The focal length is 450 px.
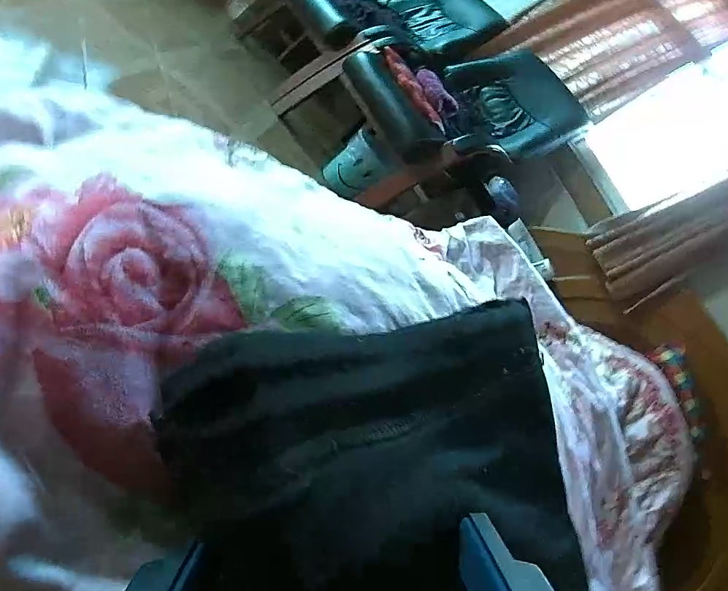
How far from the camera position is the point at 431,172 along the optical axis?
154.8 centimetres

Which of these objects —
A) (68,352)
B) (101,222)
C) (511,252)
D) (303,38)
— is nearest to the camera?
(68,352)

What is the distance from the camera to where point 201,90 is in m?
1.42

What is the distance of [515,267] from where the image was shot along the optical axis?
0.63m

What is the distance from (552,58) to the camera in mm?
1856

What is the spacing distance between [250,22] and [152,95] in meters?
1.18

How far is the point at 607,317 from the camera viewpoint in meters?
1.64

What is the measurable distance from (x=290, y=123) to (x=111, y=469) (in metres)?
1.93

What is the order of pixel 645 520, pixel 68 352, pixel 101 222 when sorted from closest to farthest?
pixel 68 352 < pixel 101 222 < pixel 645 520

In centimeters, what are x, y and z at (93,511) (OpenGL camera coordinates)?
(-6.0, -4.5, -7.7)

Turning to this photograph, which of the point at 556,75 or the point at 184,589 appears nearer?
the point at 184,589

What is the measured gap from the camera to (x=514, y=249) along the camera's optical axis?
2.110ft

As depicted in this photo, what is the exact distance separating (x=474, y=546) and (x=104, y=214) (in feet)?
0.43

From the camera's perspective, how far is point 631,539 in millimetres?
577

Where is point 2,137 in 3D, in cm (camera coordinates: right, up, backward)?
(-12.7, 6.8, -11.8)

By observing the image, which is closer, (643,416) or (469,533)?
(469,533)

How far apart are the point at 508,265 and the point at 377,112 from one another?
1112 millimetres

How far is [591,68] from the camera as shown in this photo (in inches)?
68.88

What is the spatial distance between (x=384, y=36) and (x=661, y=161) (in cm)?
127.6

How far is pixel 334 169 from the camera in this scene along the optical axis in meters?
1.77

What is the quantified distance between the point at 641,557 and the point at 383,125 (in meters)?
1.47

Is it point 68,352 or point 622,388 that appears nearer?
point 68,352

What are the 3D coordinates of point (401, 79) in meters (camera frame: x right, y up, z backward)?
(0.144, 0.823, -1.548)
